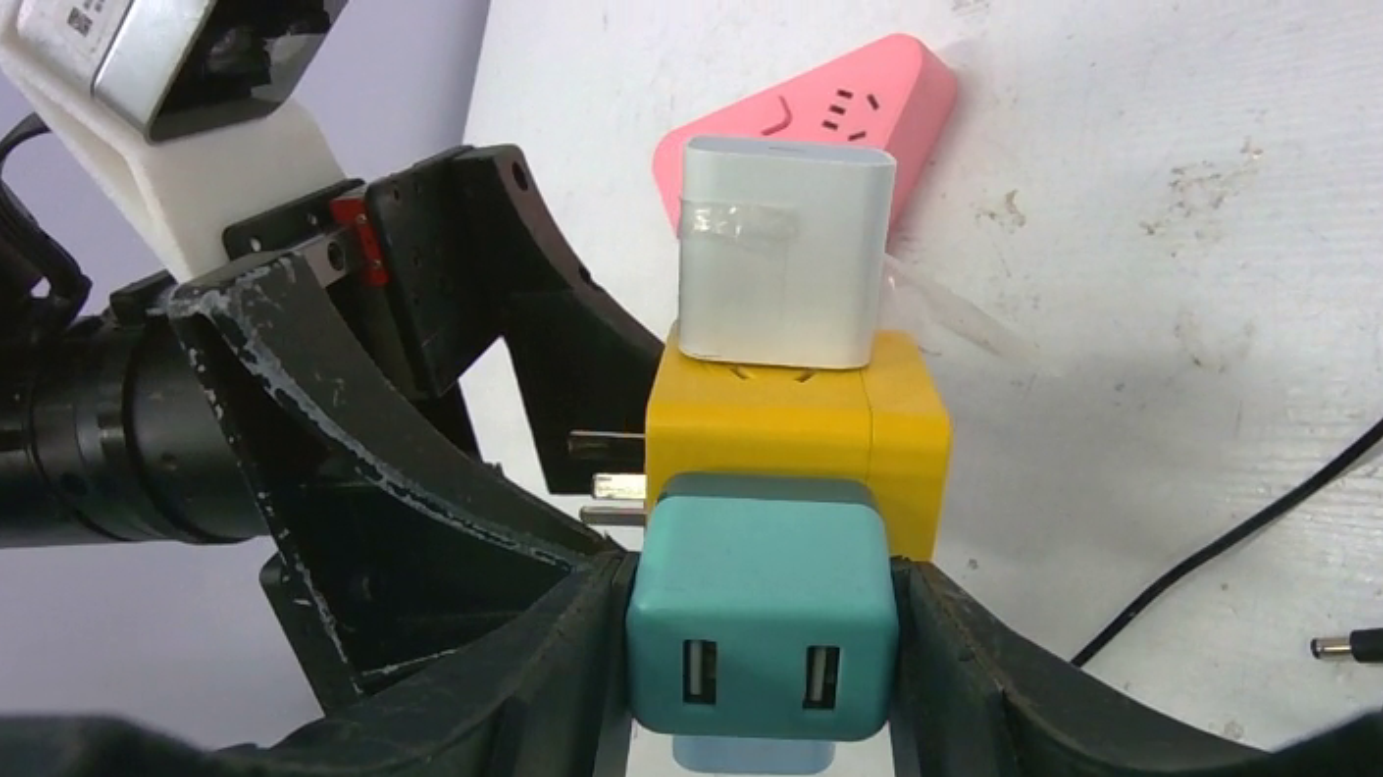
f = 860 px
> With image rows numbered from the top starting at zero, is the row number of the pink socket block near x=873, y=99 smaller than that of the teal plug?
yes
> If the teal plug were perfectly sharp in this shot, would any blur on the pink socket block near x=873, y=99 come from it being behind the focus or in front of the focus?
behind the focus
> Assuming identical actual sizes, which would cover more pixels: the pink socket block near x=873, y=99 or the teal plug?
the teal plug
